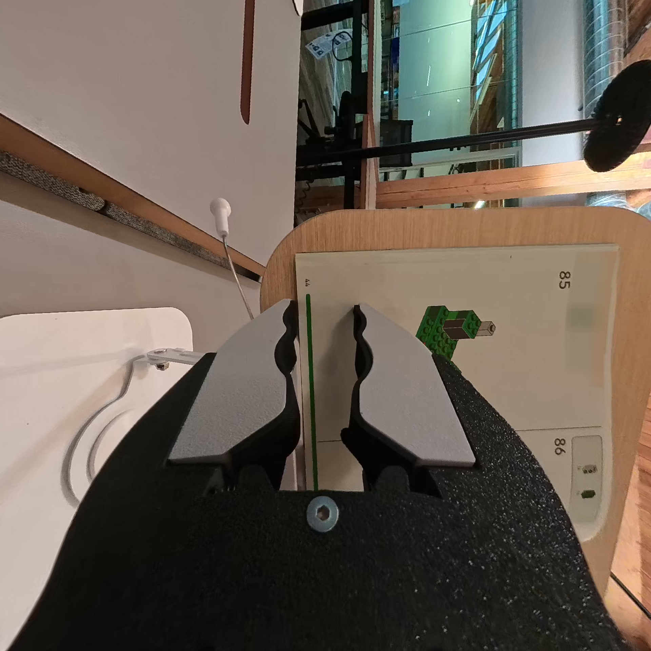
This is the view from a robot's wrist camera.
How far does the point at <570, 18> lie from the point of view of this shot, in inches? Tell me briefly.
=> The camera is separated from the point at <570, 18> by 121.7 in.
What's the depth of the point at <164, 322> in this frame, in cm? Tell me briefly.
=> The camera sees the point at <164, 322> at a depth of 26.4 cm.
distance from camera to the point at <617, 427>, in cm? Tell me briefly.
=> In camera coordinates, the point at <617, 427> has a depth of 16.7 cm.
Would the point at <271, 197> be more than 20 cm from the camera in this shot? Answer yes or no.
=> Yes.
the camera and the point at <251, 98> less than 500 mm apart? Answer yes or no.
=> Yes.
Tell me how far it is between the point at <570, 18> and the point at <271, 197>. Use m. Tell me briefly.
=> The point at <271, 197> lies at a distance from the point at <570, 18> of about 5.130 m.
